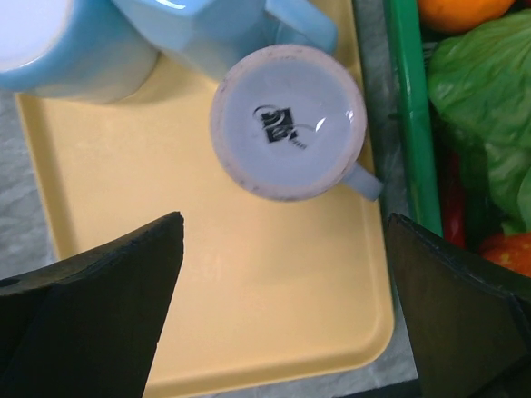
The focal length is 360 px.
toward the yellow tray at 283,295, the camera-relative depth direction for the mug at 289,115: farther
Along the image's vertical axis, the yellow tray at 283,295 is displaced from the mug in this direction: down.
